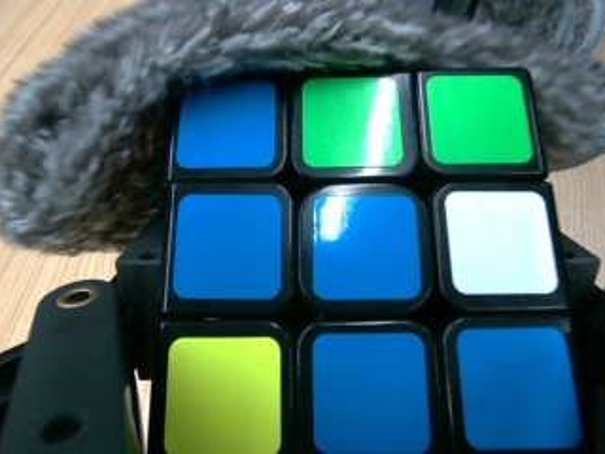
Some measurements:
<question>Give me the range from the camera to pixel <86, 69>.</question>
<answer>Estimated at 68 mm.</answer>
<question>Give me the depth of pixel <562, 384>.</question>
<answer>Approximately 64 mm.</answer>
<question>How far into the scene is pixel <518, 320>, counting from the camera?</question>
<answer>Somewhere near 67 mm.</answer>
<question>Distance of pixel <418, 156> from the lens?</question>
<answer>73 mm, roughly.</answer>
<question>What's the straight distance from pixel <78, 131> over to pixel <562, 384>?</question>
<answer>Estimated: 90 mm.</answer>
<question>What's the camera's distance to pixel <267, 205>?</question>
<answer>It's 71 mm away.</answer>
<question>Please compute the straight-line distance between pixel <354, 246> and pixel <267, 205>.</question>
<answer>roughly 17 mm</answer>
